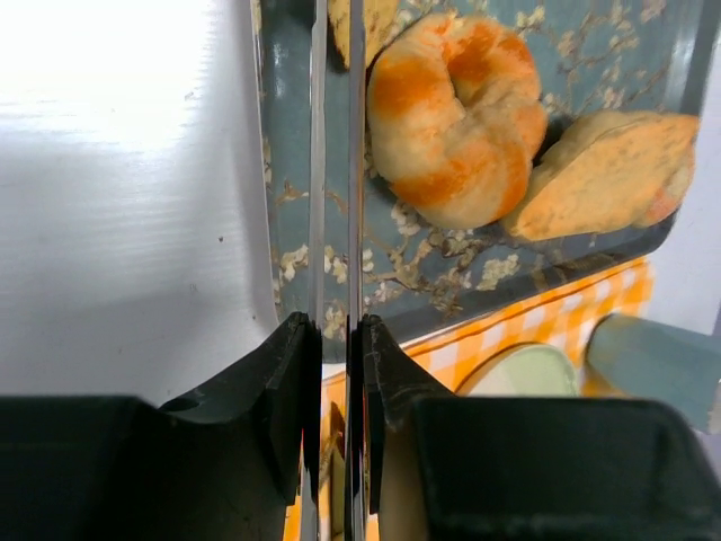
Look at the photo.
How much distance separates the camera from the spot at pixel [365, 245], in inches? 9.8 inches
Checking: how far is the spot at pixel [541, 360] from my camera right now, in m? 0.381 meters
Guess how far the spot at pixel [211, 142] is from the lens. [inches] 7.5 inches
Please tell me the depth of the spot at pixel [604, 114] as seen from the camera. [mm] 285 millimeters
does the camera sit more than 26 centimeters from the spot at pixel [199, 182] no
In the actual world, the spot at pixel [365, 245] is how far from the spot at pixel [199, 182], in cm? 9.7 centimeters
